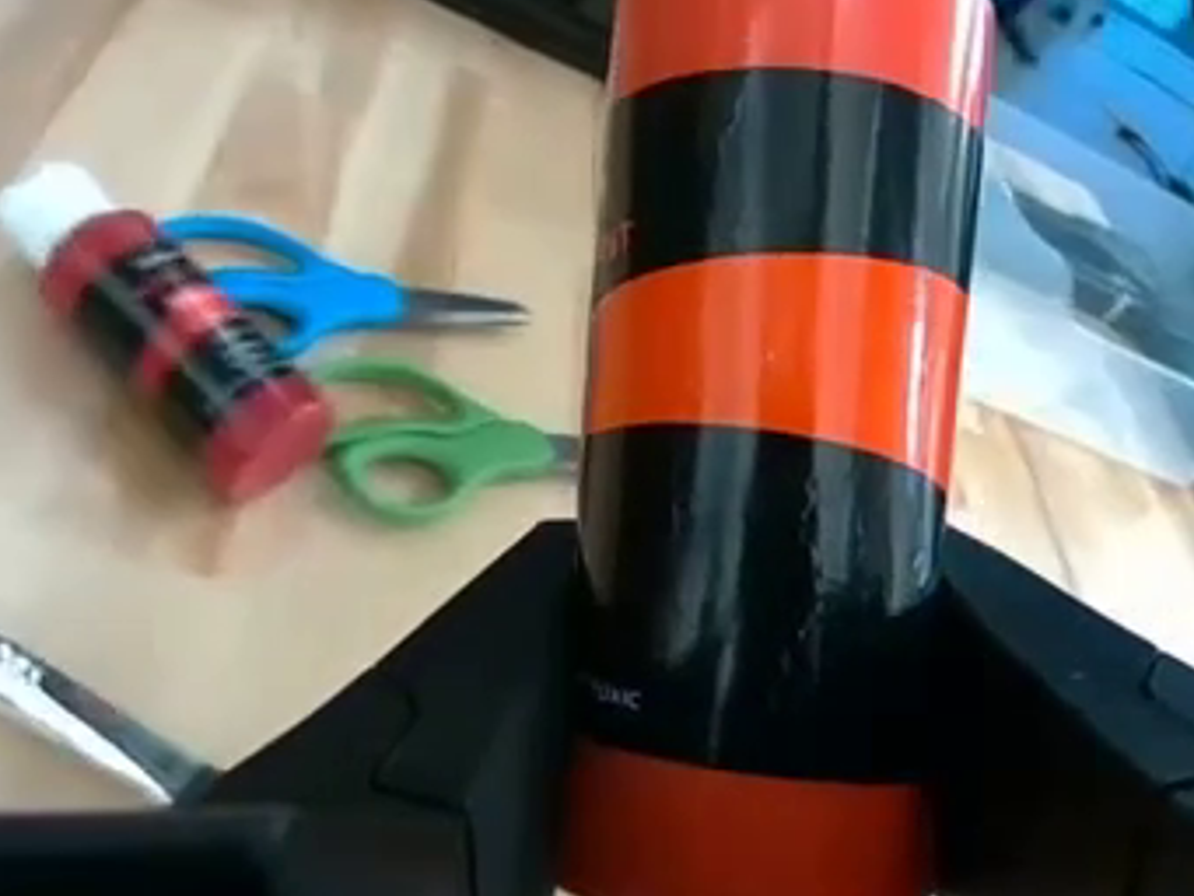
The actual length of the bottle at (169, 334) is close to 0.10 m.
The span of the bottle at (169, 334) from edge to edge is 0.03 m.
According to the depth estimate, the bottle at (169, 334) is 0.27 m from the camera.
